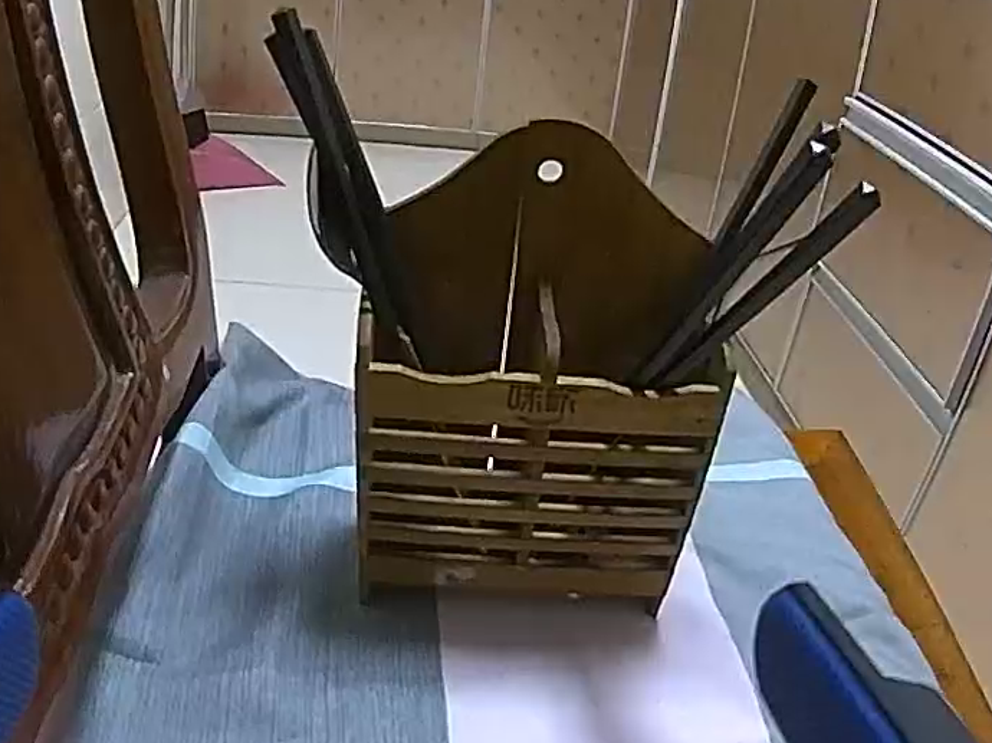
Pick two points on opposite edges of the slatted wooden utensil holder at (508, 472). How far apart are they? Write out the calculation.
Real span: about 20.0 cm
Opposite edges: (534, 594), (555, 120)
Apparent span = sqrt((555 - 534)^2 + (594 - 120)^2) = 474 px
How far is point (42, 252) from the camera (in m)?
0.27
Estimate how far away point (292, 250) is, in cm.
169.7
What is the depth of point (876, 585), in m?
0.37
